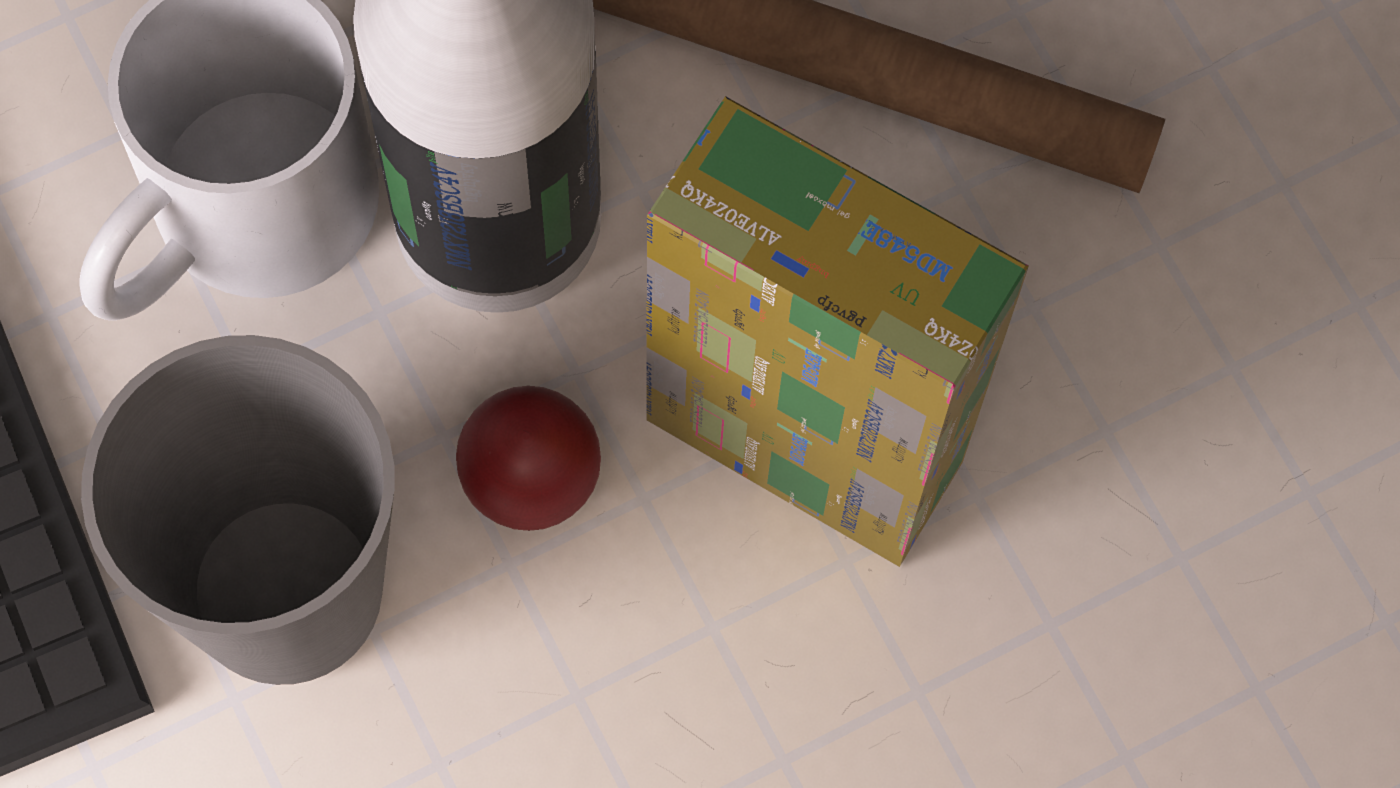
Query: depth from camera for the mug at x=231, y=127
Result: 96.5 cm
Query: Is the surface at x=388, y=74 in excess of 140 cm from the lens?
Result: no
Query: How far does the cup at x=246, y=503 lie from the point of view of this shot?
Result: 91.8 cm
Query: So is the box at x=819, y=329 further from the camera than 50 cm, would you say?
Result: yes
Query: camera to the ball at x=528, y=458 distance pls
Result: 89.0 cm
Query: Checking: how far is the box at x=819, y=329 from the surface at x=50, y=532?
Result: 26.8 cm
